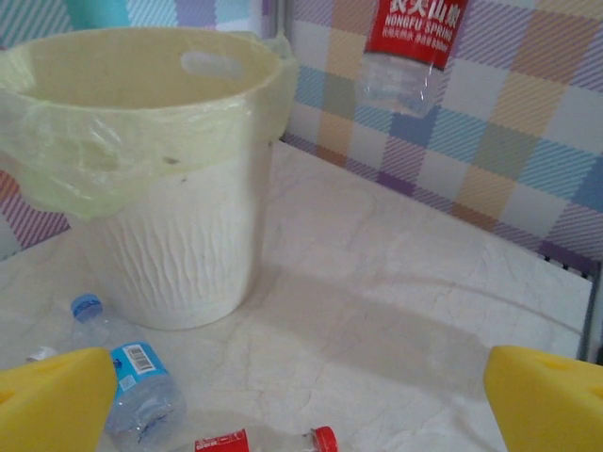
Operator: Along the camera's depth axis, how much farther is pixel column 446, row 136 than pixel column 493, row 66? Roughly is fine.
Robot: About 4in further away.
Operator: Along the camera's depth axis, how much farther is pixel column 207, row 400 than pixel column 131, row 197? Roughly is fine.
Robot: About 4in further away.
Operator: How far is pixel column 326, row 234 from me, looking through this camera? Roughly is fine.
Robot: Close to 25in.
Operator: What's the camera depth reading for pixel column 448, row 144? Roughly is fine.
Robot: About 28in from the camera.
Operator: How much distance separates the camera from pixel column 296, row 199? Roughly is fine.
Robot: I'd say 28in.
Operator: Compute the norm of the vector from pixel column 448, row 144 to pixel column 296, row 199. Roughly is fine.
Robot: 12in
Operator: Distance from pixel column 326, row 234 to pixel column 131, row 197? Roughly is fine.
Robot: I'd say 15in.
